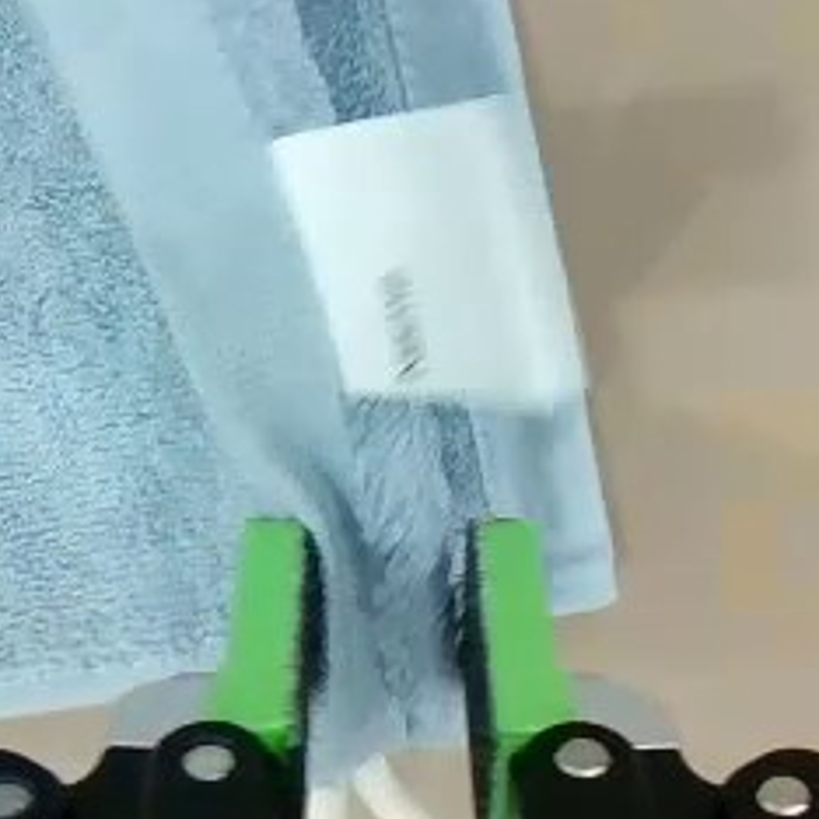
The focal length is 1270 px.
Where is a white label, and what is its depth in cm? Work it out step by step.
Position in the image: (421, 211)
Opposite edges: (320, 294), (555, 239)
Size in the image = √((555 − 320)² + (294 − 239)²) = 241 px
Real size ≈ 3.6 cm
Distance from the camera = focal length × real size ÷ size in the image = 1270 × 3.6 ÷ 241 = 19.0 cm
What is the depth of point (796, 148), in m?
0.183
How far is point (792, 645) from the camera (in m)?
0.203
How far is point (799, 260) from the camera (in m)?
0.187
